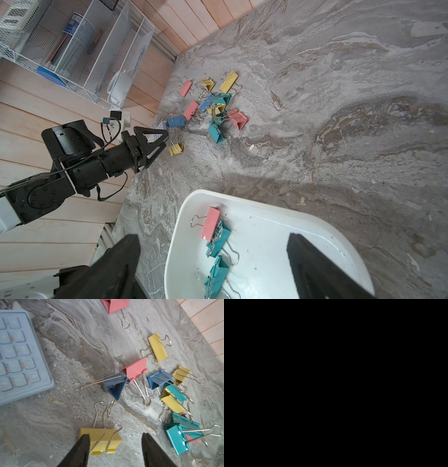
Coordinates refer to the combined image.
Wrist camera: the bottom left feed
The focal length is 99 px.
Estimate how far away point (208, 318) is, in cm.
33.2
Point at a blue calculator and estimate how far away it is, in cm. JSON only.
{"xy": [7, 360], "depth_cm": 8.8}
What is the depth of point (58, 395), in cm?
11.4
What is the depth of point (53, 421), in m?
0.109
